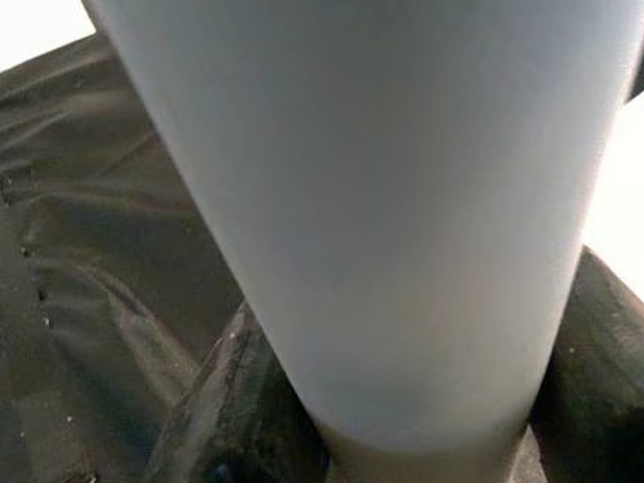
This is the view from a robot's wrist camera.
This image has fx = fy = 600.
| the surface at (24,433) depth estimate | 22.5 centimeters. |
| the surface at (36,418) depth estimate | 22.9 centimeters. |
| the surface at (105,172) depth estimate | 32.6 centimeters. |
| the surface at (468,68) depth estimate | 4.1 centimeters. |
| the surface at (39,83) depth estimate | 38.6 centimeters. |
